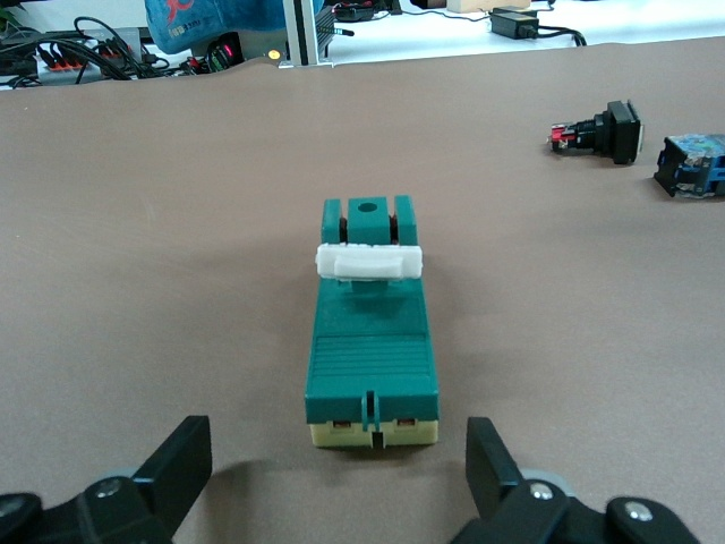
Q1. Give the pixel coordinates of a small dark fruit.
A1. Small dark fruit not visible

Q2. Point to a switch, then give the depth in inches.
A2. (372, 340), 6 inches

